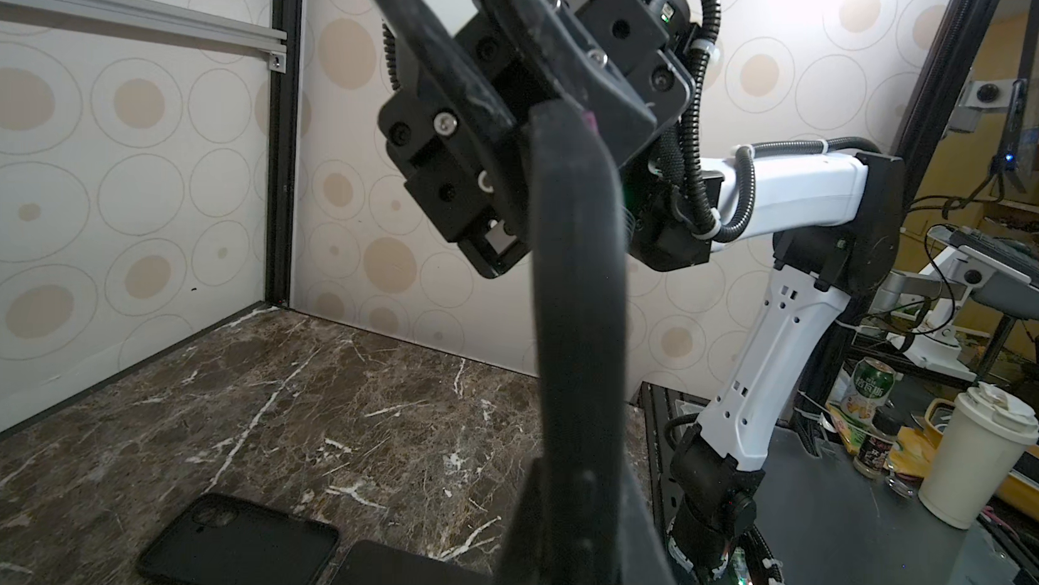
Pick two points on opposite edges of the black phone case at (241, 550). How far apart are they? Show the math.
Actual size ≈ 15.2 cm
Opposite edges: (163, 530), (321, 571)
Apparent size = √((321 − 163)² + (571 − 530)²) = 163 px
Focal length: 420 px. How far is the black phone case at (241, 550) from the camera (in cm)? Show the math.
Distance from the camera = focal length × actual size ÷ apparent size = 420 × 15.2 ÷ 163 = 39.2 cm
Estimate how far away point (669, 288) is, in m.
0.76
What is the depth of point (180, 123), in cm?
58.3
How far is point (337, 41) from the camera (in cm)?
70.8
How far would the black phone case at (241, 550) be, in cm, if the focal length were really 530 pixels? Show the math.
Distance from the camera = focal length × actual size ÷ apparent size = 530 × 15.2 ÷ 163 = 49.4 cm
